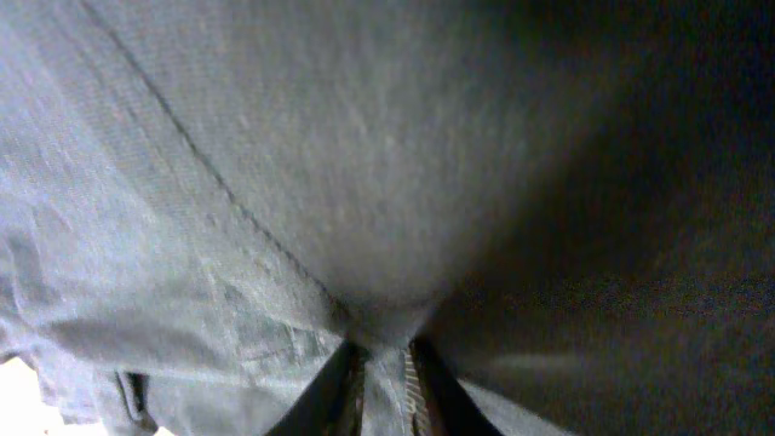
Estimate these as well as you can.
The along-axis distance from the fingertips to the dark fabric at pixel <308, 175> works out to 0.6 inches.
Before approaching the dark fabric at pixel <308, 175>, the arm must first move 0.7 inches left and 1.6 inches up.
